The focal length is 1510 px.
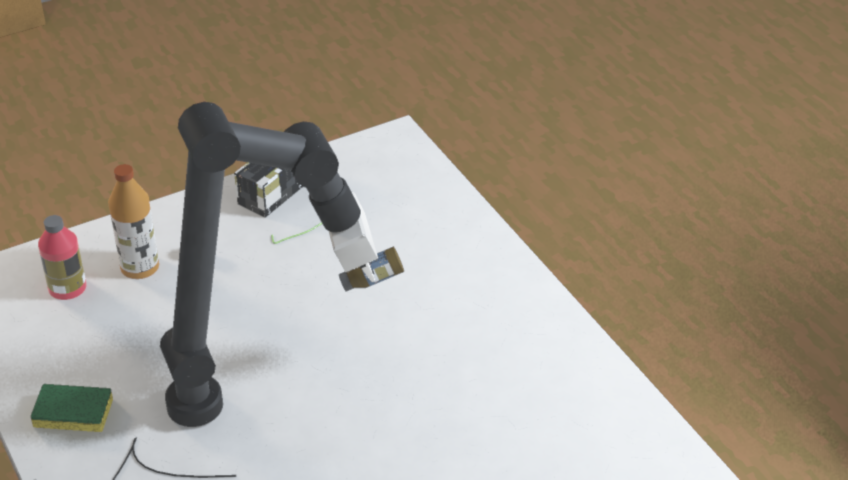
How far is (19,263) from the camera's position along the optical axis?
2591 millimetres

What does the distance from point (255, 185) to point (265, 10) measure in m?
2.192

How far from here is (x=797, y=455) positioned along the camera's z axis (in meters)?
3.378

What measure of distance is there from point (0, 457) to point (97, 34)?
66.19 inches

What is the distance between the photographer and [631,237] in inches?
154.65

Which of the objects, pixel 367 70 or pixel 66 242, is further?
pixel 367 70

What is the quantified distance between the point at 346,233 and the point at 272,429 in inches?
13.30

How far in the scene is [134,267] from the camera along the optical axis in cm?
254.3

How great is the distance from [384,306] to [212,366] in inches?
14.52

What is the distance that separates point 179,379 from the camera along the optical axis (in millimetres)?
2240

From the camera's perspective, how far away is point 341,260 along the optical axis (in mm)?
2209

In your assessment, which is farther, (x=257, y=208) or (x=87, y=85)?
(x=87, y=85)

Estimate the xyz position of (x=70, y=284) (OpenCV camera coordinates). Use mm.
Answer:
(-586, 74, 2505)

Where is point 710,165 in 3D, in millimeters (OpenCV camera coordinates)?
(787, -205, 4151)

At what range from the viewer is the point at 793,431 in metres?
3.431

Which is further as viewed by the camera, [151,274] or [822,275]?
[822,275]

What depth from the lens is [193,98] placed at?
4386 millimetres

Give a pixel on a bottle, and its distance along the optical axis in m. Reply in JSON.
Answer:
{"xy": [61, 260], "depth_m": 2.466}
